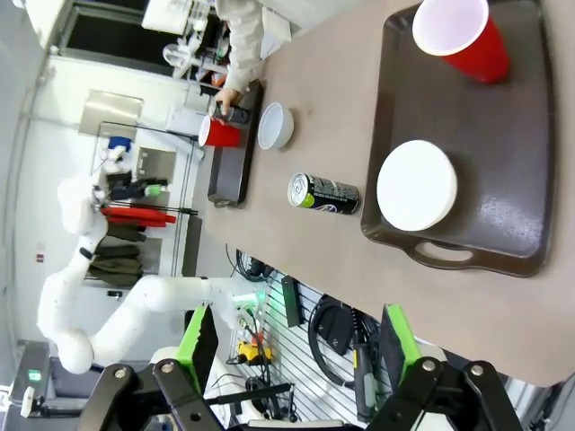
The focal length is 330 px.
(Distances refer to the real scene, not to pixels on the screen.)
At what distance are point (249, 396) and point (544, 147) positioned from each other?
2.456ft

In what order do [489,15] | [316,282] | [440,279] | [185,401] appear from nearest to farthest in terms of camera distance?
[185,401] → [489,15] → [440,279] → [316,282]

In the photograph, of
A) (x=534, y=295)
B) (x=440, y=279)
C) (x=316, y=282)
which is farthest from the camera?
(x=316, y=282)

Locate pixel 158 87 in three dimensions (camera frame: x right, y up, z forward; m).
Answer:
(-1.887, 1.958, 4.226)

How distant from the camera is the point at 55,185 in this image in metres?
3.71

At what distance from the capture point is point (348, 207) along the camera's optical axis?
0.53 m

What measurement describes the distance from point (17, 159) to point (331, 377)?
473.2cm

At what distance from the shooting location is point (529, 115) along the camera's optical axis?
0.969ft

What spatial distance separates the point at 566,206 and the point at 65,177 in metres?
4.91

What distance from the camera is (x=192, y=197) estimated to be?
15.088 ft

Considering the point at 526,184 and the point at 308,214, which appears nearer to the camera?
the point at 526,184

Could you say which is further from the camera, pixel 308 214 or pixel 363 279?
pixel 308 214

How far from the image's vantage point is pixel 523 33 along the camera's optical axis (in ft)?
0.95

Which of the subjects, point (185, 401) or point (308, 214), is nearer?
point (185, 401)

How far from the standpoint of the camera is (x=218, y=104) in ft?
3.11

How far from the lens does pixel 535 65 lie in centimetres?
28.2

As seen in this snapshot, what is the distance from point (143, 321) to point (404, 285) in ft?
2.59

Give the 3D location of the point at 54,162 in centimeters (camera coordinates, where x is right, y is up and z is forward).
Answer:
(-324.1, 81.9, 366.2)

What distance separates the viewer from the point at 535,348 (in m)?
0.27

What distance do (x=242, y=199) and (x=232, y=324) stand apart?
45.2 centimetres

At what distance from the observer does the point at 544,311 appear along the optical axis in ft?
0.88

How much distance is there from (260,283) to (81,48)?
4691 millimetres

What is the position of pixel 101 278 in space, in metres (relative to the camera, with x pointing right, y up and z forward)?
(-2.452, -0.745, 3.755)
